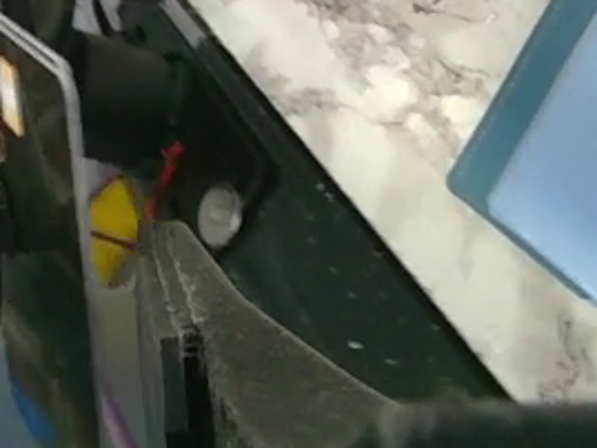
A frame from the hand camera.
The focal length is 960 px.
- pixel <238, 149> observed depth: 0.44m
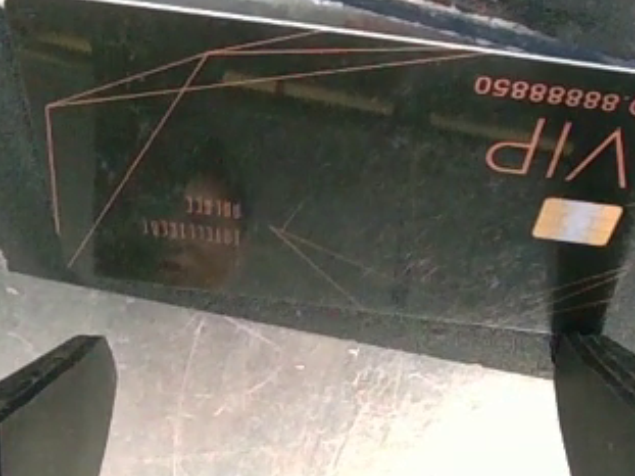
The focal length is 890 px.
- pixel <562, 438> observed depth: 0.15m
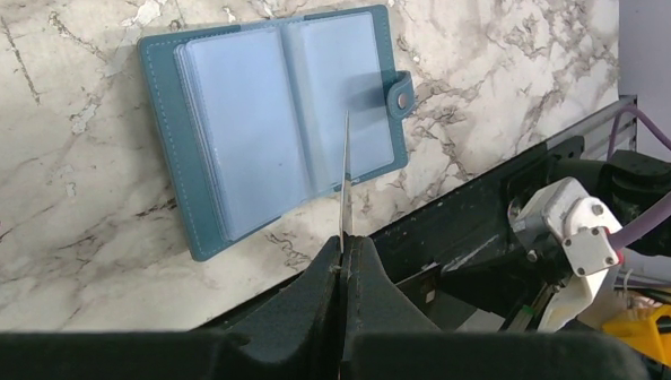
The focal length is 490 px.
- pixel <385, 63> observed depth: 0.30m
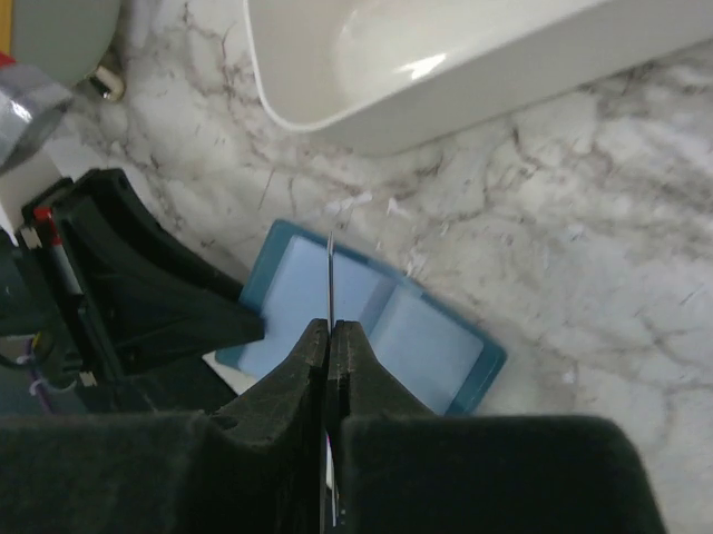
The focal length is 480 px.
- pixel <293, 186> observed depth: 0.32m
